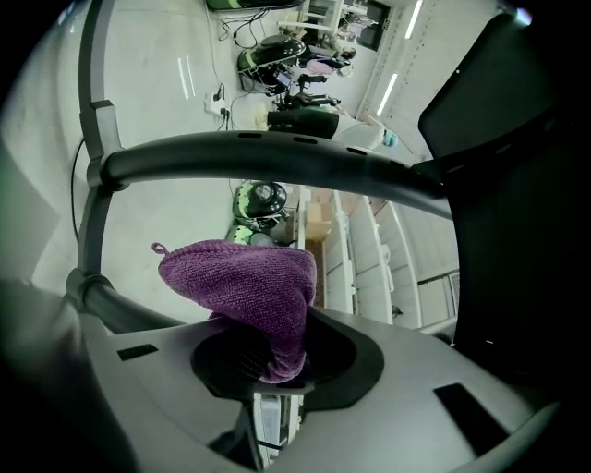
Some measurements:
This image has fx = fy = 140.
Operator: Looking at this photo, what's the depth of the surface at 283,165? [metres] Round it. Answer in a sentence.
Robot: Along the camera's viewing axis, the surface at 283,165 is 0.12 metres out.
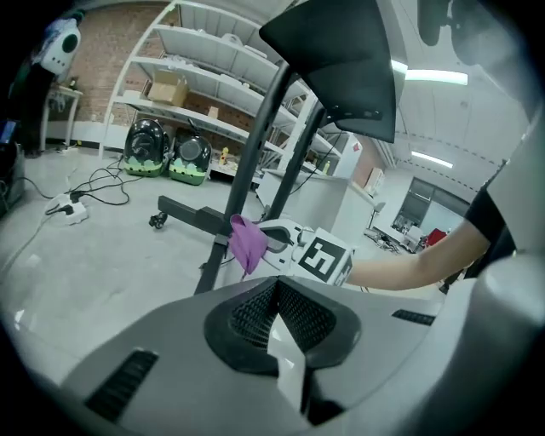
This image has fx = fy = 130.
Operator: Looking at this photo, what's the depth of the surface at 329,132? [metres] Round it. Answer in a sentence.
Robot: Along the camera's viewing axis, the surface at 329,132 is 2.09 metres out.
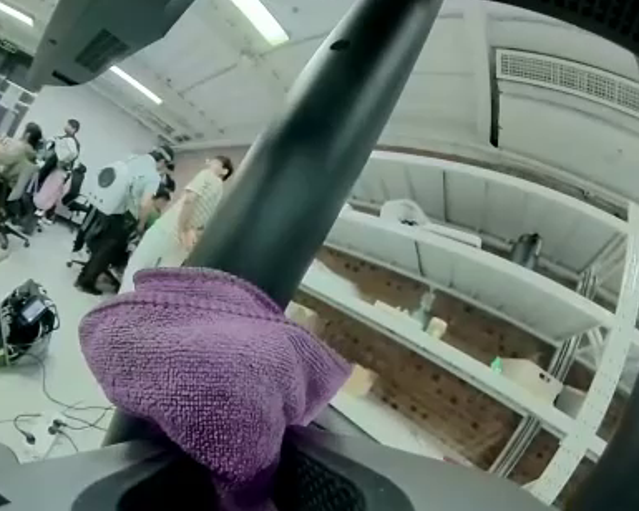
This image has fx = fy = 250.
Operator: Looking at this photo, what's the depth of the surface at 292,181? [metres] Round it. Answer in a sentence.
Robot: Along the camera's viewing axis, the surface at 292,181 is 0.10 metres out.
